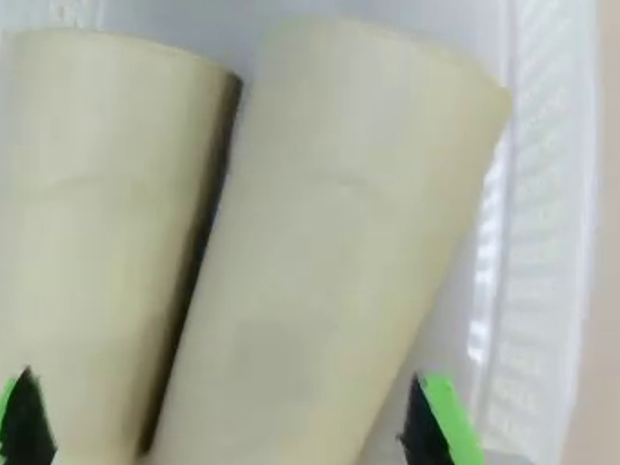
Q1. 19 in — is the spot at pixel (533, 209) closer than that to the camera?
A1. Yes

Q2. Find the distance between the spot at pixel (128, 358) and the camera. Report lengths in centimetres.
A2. 20.3

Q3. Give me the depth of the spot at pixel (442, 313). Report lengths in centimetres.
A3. 25.9

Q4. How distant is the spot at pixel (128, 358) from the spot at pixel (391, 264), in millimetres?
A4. 90

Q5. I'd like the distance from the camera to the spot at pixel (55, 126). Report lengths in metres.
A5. 0.183

